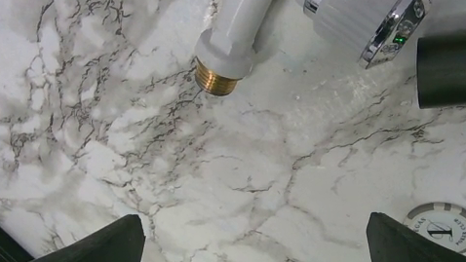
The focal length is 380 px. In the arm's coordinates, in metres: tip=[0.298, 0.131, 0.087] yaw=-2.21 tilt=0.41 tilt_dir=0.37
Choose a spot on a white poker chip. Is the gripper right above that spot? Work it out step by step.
White poker chip: pixel (442, 223)
Spot straight below the gripper: (307, 129)
Error right in the image ~ 0.079 m
Error up in the image ~ -0.046 m
Image right, in the arm's axes = (cos(yaw), sin(yaw)) = (cos(-2.21), sin(-2.21)) = (-0.597, -0.803)
Image up, in the arm's axes = (-sin(yaw), cos(yaw)) = (0.803, -0.597)
Move = error right * image right + error up * image up = 0.079 * (-0.597, -0.803) + (-0.046) * (0.803, -0.597) = (-0.084, -0.036) m
Target = tip + move = (0.298, 0.131) + (-0.084, -0.036) = (0.214, 0.095) m
Distance to move = sqrt((-0.084)**2 + (-0.036)**2) = 0.091 m
Lined up (within 0.02 m)? 0.091 >= 0.02, so no
